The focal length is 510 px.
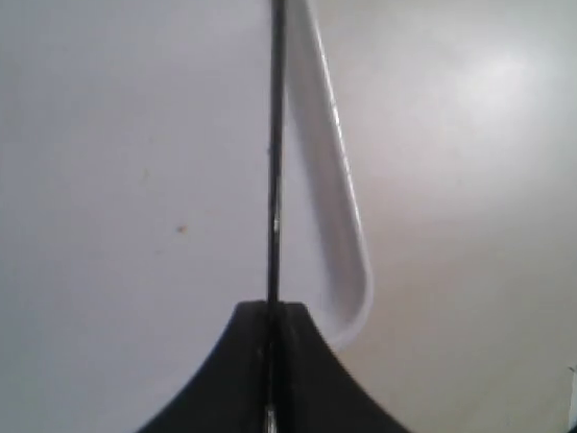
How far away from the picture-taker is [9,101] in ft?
0.567

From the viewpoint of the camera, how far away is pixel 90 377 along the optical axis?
0.607ft

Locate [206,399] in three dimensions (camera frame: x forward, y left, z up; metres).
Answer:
(0.077, 0.012, -0.027)

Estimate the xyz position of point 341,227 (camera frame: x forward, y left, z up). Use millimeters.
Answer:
(253, -26, -6)

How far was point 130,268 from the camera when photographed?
0.638 ft

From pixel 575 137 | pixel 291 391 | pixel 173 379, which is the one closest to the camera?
pixel 291 391

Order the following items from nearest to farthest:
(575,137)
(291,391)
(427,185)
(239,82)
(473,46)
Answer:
(291,391) < (239,82) < (427,185) < (473,46) < (575,137)

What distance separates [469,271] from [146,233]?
0.204m

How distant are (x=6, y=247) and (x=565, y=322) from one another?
36.4cm

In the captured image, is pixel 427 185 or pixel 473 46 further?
pixel 473 46

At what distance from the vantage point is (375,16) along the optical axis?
0.280 metres

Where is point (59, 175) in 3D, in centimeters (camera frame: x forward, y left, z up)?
(18.1, 8.2, 1.5)

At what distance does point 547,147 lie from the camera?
14.76 inches

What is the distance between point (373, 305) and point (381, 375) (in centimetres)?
3.6

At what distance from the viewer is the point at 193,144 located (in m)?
0.212

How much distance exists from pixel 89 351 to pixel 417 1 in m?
0.255

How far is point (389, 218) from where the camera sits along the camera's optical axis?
0.917ft

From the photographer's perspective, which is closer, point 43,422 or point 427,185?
point 43,422

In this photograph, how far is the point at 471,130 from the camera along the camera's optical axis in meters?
0.325

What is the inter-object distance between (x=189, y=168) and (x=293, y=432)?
15.3 centimetres

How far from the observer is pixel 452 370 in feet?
1.000

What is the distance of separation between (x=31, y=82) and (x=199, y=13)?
0.251 ft
